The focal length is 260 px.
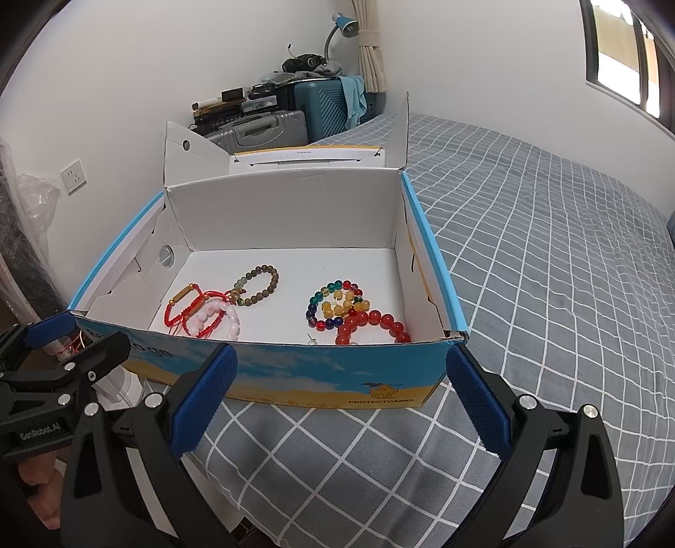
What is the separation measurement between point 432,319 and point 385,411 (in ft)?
0.308

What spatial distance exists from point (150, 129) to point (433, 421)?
3.589 feet

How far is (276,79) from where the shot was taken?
2.628ft

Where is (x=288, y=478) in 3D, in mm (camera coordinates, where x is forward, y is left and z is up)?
(155, 44, -162)

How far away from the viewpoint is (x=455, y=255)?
0.348 metres

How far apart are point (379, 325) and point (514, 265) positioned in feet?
0.788

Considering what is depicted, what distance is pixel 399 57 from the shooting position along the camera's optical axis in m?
0.910

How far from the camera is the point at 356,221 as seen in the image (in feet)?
1.109

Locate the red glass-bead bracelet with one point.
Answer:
(373, 327)

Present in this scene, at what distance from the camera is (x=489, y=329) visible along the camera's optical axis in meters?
0.250

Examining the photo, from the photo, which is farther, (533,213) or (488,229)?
(533,213)

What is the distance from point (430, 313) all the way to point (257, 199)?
25.5cm

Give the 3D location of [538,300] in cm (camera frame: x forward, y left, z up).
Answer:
(27.9, -26.2, -3.5)

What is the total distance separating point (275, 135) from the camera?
31.67 inches

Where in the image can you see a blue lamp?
(344, 25)

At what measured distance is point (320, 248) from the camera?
0.368 metres

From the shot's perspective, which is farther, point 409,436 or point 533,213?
point 533,213

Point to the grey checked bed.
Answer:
[569,261]

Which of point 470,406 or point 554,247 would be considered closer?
point 470,406

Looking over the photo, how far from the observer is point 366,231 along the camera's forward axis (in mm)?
346
